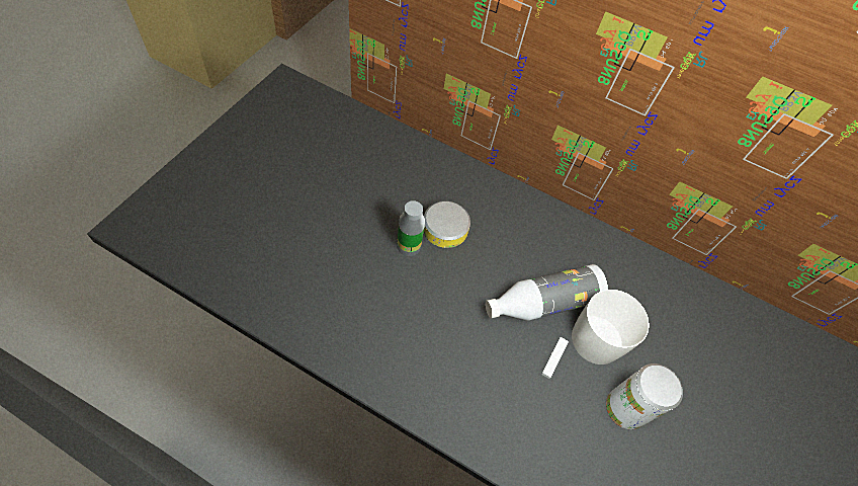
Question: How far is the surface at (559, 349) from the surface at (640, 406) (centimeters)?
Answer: 16.4

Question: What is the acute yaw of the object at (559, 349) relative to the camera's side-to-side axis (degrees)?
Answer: 59

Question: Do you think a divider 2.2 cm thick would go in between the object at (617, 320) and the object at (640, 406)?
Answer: yes

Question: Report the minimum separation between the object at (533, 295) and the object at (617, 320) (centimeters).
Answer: 0.6

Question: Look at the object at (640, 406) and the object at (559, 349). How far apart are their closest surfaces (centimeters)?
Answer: 9.1

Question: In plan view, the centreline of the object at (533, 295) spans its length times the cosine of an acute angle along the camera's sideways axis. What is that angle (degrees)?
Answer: 17

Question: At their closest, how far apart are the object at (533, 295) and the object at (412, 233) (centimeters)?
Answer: 15.3

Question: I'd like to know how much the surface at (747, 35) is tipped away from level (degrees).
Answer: 90

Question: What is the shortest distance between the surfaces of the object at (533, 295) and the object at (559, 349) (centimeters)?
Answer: 3.9

